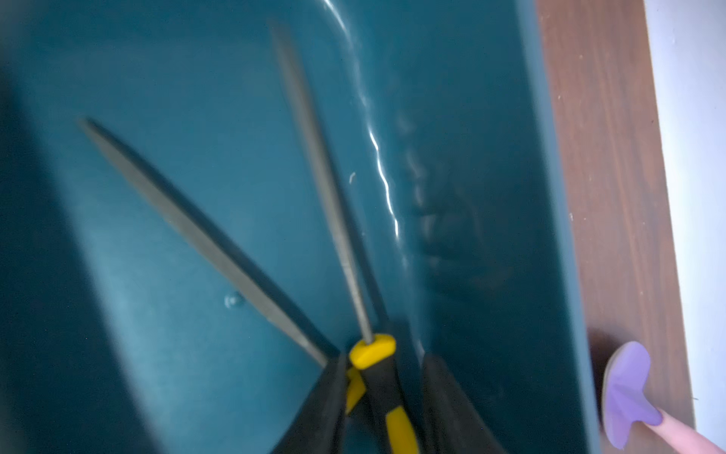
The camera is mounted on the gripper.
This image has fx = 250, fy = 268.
**Question:** Camera-wise, pixel 164,374 or pixel 312,427, which is closer?
**Answer:** Pixel 312,427, by the look of it.

**Question:** What is the range offset of pixel 648,358 behind pixel 71,216?
**Answer:** 141 mm more distance.

**Question:** Assess if pixel 87,120 is at a larger distance from the camera than pixel 374,89.
**Answer:** No.

**Question:** How far apart, point to point, are pixel 374,89 and pixel 71,216?
**Answer:** Estimated: 108 mm.

**Question:** Tell me how far into the scene pixel 200,104 sits, measured from the camera.
**Answer:** Somewhere near 88 mm.

